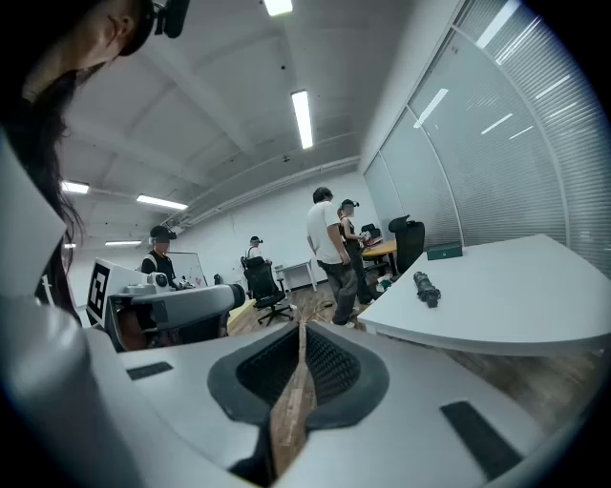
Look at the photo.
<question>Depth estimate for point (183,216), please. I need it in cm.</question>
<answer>334.3 centimeters</answer>
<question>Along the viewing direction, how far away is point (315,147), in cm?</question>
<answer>296.5 centimeters</answer>
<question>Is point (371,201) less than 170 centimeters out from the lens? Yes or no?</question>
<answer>no</answer>
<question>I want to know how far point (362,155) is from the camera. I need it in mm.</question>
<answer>2688 millimeters</answer>
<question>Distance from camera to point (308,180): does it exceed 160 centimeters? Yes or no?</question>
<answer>yes</answer>
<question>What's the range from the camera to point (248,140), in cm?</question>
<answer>244.6 centimeters</answer>
